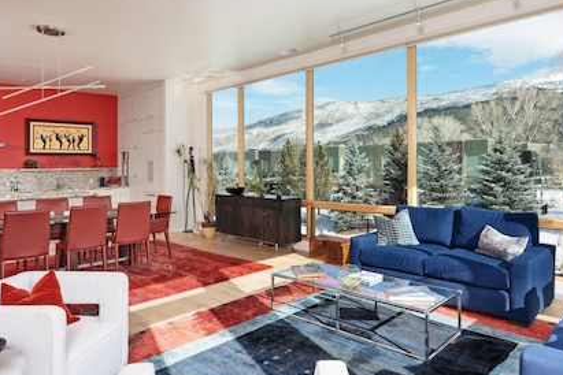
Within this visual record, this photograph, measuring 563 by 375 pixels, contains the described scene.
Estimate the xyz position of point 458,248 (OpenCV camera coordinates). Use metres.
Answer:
(1.81, 0.62, 4.26)

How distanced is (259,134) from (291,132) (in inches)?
29.8

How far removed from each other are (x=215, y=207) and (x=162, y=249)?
145 cm

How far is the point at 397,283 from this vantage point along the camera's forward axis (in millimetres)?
3321

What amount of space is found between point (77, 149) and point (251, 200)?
457cm

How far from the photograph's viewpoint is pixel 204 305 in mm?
3933

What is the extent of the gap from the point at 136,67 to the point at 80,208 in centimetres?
337

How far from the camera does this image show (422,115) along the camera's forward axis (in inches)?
203

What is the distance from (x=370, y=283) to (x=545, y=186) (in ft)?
7.54

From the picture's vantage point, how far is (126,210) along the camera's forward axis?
5.11m

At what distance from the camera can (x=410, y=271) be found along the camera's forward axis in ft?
13.1

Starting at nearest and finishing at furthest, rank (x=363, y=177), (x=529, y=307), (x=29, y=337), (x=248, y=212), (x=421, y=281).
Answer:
(x=29, y=337) → (x=529, y=307) → (x=421, y=281) → (x=363, y=177) → (x=248, y=212)

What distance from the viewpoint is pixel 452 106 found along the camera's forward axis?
487 cm

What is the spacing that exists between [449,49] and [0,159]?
8097mm

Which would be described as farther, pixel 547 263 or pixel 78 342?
pixel 547 263

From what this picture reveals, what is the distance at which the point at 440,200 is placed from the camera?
5.01m

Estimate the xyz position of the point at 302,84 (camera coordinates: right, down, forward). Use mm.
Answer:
(334, -1622, 6704)

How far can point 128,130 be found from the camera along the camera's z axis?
9.37m

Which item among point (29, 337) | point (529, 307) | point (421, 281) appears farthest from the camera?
point (421, 281)

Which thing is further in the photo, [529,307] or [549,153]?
[549,153]

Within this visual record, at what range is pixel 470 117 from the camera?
186 inches

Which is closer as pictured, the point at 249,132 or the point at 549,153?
the point at 549,153

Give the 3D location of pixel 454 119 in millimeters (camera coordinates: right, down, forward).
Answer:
(2005, -784, 4868)
